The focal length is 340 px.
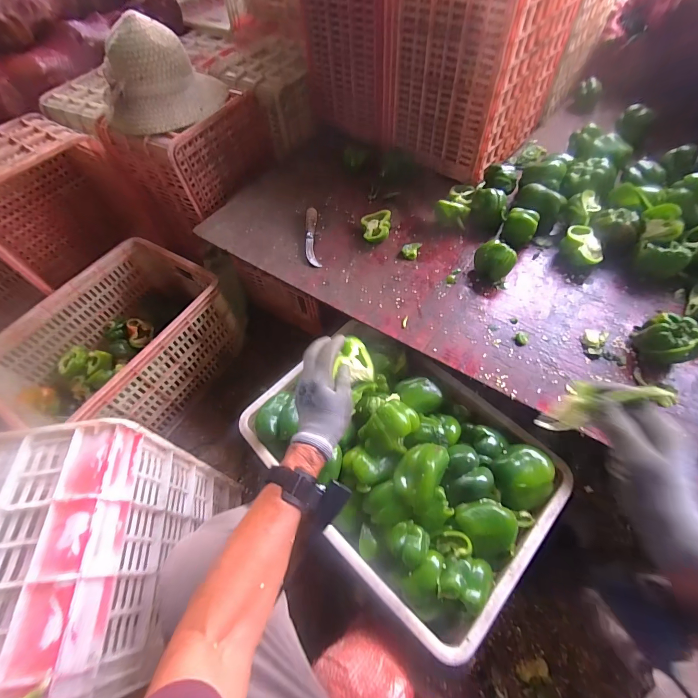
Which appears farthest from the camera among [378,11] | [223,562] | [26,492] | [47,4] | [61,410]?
[47,4]

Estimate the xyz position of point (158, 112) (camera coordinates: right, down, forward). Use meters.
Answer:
(-0.519, -0.645, 0.928)

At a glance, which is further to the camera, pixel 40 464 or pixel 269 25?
pixel 269 25

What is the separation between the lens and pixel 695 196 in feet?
2.297

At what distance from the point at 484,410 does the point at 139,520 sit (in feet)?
1.934

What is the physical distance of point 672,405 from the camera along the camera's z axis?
0.563 metres

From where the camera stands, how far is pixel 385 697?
0.448m

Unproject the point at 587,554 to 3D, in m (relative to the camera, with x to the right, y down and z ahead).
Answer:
(0.513, 0.442, 0.732)

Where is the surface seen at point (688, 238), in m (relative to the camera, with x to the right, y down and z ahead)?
(0.688, -0.224, 0.689)

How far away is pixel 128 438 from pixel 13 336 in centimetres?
85.6

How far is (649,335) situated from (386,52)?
0.859 metres

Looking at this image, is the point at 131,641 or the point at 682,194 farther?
the point at 682,194

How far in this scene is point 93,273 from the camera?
3.416 ft

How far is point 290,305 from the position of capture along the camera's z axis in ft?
3.309

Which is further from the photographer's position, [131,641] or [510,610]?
[510,610]

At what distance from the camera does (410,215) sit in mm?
874

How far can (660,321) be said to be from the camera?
0.584 meters

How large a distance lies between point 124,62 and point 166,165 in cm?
27.0

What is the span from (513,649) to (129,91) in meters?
1.606

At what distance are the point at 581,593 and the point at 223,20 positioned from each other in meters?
2.529

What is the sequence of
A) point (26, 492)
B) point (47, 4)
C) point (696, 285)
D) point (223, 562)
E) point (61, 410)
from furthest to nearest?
point (47, 4) → point (61, 410) → point (696, 285) → point (26, 492) → point (223, 562)

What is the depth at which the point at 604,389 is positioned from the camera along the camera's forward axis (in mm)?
321

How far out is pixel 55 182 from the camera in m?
1.286
